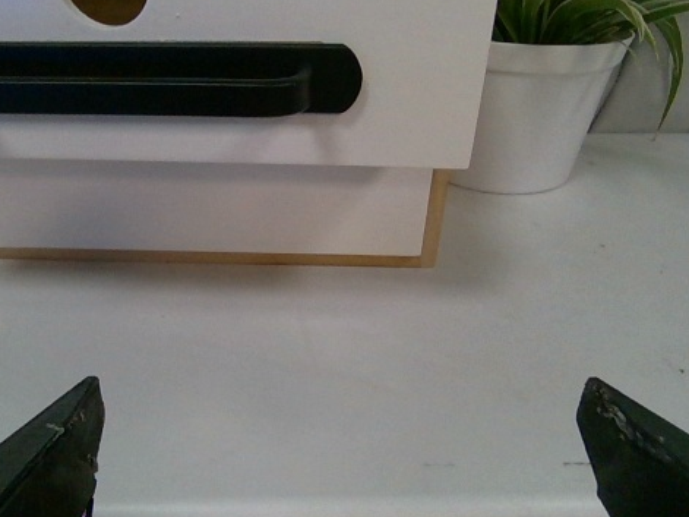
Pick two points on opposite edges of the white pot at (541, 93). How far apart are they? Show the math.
True size: about 13.2 cm
Opposite edges: (517, 192), (558, 46)
Size in the image = sqrt((558 - 517)^2 + (192 - 46)^2) = 152 px
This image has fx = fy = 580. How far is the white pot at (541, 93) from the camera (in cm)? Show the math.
Distance = focal length * true size / size in the image = 580 * 13.2 / 152 = 50.4 cm
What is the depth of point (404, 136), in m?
0.262
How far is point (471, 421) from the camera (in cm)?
29.3
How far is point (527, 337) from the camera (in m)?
0.351
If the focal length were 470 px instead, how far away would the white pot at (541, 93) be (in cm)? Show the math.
Distance = focal length * true size / size in the image = 470 * 13.2 / 152 = 40.8 cm
